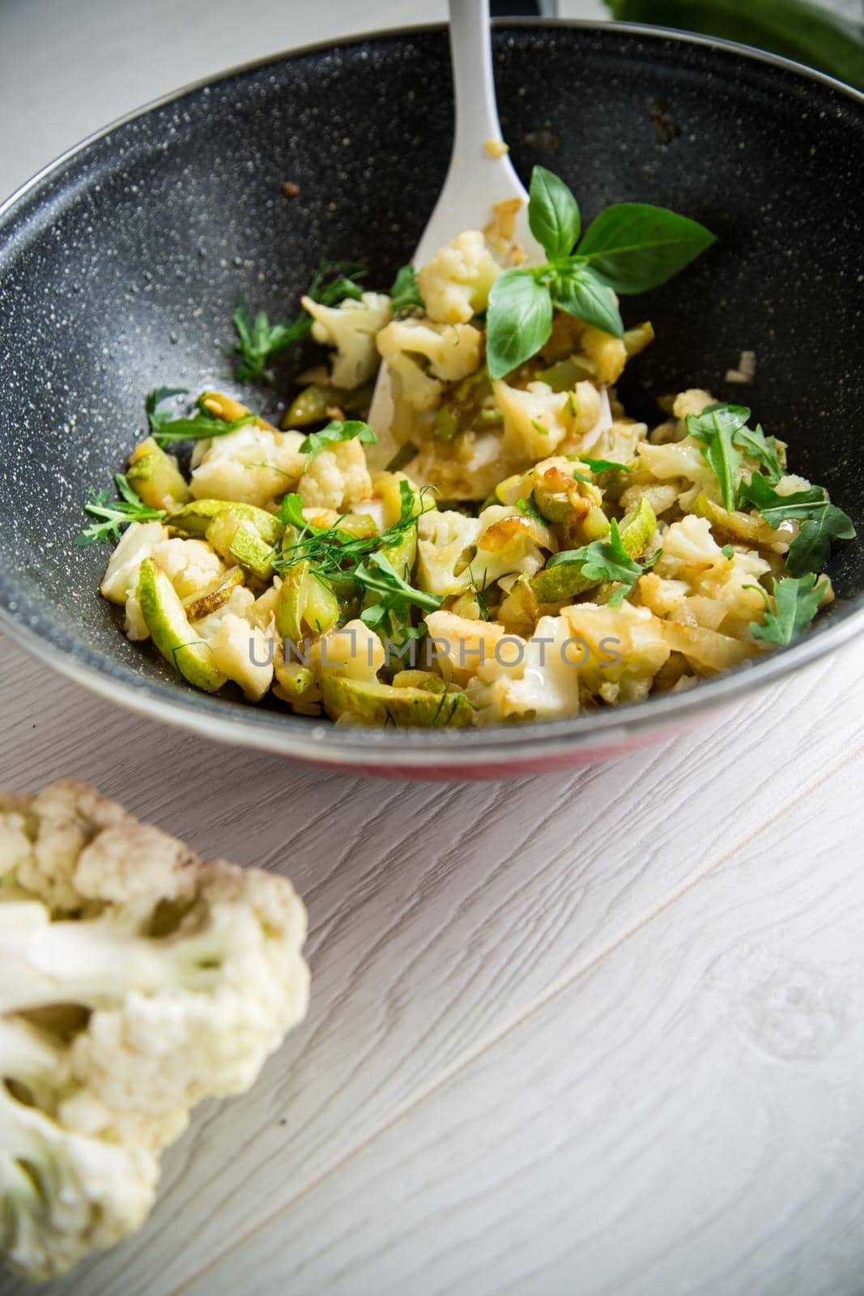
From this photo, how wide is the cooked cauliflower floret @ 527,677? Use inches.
about 1.4 in

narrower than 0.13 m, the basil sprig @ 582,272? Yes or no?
yes

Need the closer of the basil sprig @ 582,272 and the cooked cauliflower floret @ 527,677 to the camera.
the cooked cauliflower floret

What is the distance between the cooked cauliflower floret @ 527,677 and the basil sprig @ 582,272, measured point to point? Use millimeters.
about 184 mm

